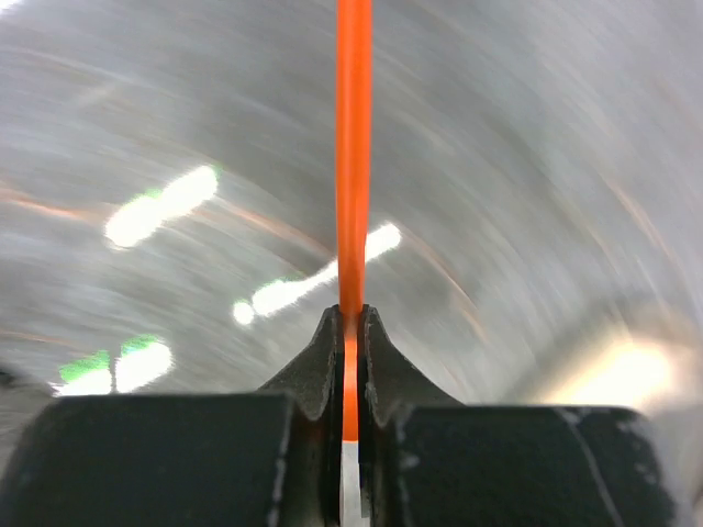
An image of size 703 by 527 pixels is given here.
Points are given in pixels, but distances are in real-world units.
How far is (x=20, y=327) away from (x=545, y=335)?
0.250 metres

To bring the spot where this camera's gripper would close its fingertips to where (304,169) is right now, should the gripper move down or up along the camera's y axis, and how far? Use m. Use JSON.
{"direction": "up", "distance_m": 0.052}

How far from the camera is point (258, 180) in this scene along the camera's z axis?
147 millimetres

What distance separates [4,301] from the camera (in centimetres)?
15.4

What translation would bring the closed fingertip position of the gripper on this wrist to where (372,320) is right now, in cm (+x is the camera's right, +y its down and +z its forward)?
(0.6, -0.2, -1.6)

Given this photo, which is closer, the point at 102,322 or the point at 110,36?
the point at 110,36

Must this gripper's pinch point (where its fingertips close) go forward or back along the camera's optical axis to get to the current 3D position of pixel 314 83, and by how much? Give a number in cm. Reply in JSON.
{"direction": "back", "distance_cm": 1.8}

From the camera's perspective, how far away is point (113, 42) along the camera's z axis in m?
0.113

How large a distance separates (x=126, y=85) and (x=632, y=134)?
0.182 metres

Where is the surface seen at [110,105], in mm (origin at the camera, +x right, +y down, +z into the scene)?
(-71, -46, 123)

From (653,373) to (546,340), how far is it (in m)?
0.123

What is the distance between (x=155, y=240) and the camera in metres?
0.153

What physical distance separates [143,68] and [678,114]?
0.638 feet

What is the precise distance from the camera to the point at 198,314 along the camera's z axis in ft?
0.582

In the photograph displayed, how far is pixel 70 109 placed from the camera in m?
0.121

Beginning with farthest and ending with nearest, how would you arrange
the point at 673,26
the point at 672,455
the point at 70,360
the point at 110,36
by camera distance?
the point at 672,455 → the point at 70,360 → the point at 673,26 → the point at 110,36

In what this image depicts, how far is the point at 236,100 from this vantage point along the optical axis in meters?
0.129

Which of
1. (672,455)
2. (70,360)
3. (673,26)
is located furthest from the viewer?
(672,455)

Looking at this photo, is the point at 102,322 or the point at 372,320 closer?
the point at 372,320

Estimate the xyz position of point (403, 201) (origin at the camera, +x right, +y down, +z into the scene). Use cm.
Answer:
(1.8, -2.4, 16.6)

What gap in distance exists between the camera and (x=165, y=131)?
0.428 ft

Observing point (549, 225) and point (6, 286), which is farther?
point (549, 225)

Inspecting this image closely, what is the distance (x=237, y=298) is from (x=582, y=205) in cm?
15.4

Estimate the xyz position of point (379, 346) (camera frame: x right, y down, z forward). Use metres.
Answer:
(0.005, 0.020, 0.109)

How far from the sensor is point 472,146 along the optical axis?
0.517ft

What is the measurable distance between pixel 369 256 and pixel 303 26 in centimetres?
8.9

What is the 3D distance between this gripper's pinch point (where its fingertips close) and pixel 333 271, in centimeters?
3.6
